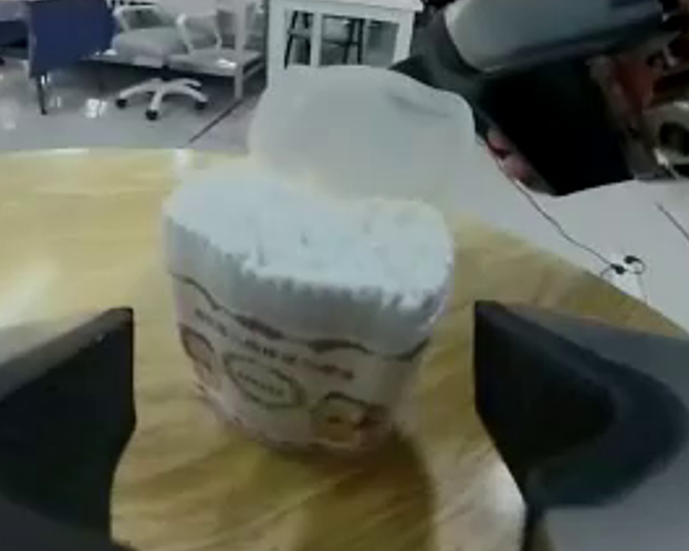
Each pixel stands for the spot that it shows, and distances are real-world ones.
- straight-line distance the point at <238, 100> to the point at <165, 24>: 0.67 m
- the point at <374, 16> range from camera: 1.24 m
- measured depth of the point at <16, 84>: 2.03 m
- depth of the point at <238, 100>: 2.24 m
